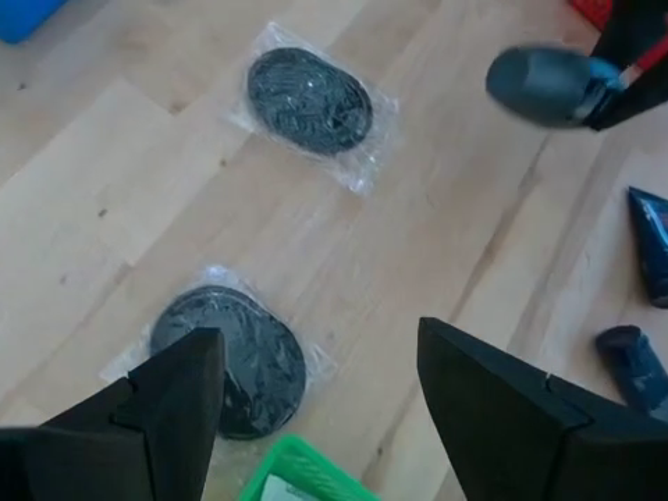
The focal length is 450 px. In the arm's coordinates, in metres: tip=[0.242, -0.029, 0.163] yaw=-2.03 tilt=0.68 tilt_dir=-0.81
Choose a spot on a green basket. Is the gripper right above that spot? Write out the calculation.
Green basket: pixel (295, 461)
Going straight down, the gripper lands at: (215, 365)
Offset right in the picture ≈ 0.033 m
Offset up in the picture ≈ -0.047 m
Picture right, in the arm's axes = (cos(yaw), sin(yaw)) = (cos(-2.03), sin(-2.03)) = (-0.443, -0.896)
Picture up, in the arm's axes = (-sin(yaw), cos(yaw)) = (0.896, -0.443)
Move = offset right * picture right + offset up * picture up = 0.033 * (-0.443, -0.896) + (-0.047) * (0.896, -0.443) = (-0.057, -0.009) m
Goal = tip + move = (0.242, -0.029) + (-0.057, -0.009) = (0.185, -0.038) m
Length of the move = sqrt((-0.057)^2 + (-0.009)^2) = 0.058 m
Lined up (within 0.02 m)? 0.058 >= 0.02, so no
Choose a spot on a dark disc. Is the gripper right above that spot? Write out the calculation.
Dark disc: pixel (265, 377)
Going straight down, the gripper lands at: (215, 365)
Offset right in the picture ≈ 0.028 m
Offset up in the picture ≈ -0.007 m
Picture right, in the arm's axes = (cos(yaw), sin(yaw)) = (cos(-2.03), sin(-2.03)) = (-0.443, -0.896)
Picture up, in the arm's axes = (-sin(yaw), cos(yaw)) = (0.896, -0.443)
Move = offset right * picture right + offset up * picture up = 0.028 * (-0.443, -0.896) + (-0.007) * (0.896, -0.443) = (-0.019, -0.022) m
Goal = tip + move = (0.242, -0.029) + (-0.019, -0.022) = (0.223, -0.051) m
Length of the move = sqrt((-0.019)^2 + (-0.022)^2) = 0.029 m
Lined up (within 0.02 m)? 0.029 >= 0.02, so no
